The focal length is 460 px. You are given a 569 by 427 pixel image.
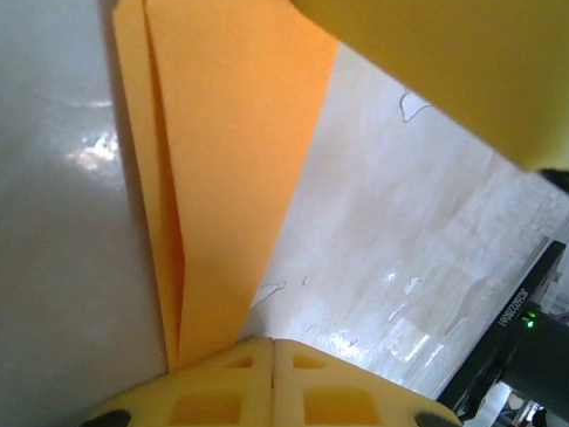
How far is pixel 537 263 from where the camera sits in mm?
378

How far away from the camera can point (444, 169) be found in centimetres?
12.9

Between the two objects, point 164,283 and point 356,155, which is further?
point 356,155

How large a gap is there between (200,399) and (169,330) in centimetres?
1.3

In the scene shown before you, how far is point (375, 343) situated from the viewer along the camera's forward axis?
0.494 ft

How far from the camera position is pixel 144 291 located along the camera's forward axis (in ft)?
0.208

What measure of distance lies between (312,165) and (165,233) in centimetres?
3.1

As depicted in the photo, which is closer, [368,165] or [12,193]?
[12,193]

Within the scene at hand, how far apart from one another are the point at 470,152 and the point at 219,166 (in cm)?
10.2

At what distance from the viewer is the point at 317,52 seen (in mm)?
65

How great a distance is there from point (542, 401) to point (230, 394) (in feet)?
1.116

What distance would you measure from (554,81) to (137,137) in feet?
0.134

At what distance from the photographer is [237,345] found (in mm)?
88

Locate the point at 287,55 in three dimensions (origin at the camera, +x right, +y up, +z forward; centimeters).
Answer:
(0.0, 2.1, 6.1)

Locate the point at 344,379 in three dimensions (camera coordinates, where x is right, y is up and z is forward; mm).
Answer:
(10, -27, 76)

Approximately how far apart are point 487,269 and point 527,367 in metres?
0.146

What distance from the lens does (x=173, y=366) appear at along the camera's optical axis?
2.95 inches

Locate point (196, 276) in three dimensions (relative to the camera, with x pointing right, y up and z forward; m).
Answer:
(-0.013, -0.009, 0.068)

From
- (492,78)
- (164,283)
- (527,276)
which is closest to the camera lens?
(492,78)

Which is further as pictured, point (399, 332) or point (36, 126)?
point (399, 332)

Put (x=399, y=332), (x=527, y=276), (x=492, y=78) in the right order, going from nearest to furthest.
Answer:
(x=492, y=78), (x=399, y=332), (x=527, y=276)

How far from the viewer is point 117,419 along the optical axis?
0.205ft

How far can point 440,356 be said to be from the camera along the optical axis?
0.799ft
